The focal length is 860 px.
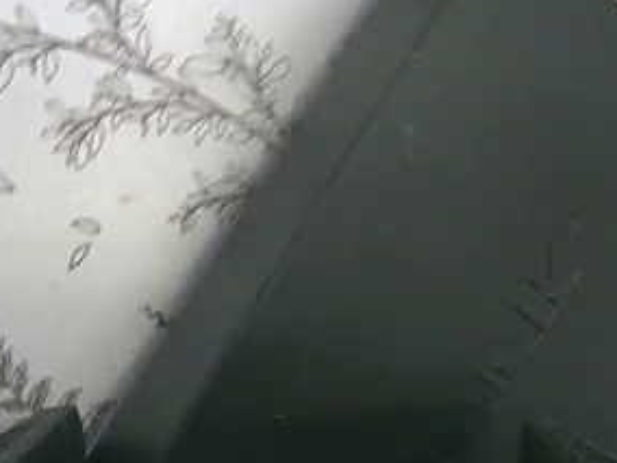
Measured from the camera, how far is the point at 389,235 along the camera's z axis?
0.144m

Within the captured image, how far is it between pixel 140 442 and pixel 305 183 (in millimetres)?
51

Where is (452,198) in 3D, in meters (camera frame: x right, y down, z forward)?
(0.025, -0.005, 0.148)

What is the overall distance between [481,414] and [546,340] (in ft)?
0.063

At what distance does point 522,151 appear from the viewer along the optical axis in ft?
0.501

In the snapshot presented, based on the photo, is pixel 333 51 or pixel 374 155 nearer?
pixel 374 155

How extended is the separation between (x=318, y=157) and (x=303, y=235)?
0.052 feet

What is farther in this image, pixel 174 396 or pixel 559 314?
pixel 559 314

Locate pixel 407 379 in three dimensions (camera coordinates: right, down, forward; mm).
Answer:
(18, 26, 149)

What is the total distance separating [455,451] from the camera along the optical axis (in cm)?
15.5

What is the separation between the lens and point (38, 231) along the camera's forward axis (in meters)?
0.148

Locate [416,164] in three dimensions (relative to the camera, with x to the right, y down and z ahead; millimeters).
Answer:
(18, -11, 144)

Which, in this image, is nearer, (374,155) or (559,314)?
(374,155)

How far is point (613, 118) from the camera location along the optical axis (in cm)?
16.0

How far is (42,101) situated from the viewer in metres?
0.146

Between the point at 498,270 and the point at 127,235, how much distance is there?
2.64 inches

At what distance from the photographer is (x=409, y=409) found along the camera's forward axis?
0.150 meters

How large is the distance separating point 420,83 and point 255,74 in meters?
0.034

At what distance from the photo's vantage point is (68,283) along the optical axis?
15.1 centimetres

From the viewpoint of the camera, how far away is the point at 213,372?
13.4cm

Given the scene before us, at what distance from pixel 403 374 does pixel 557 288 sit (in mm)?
36
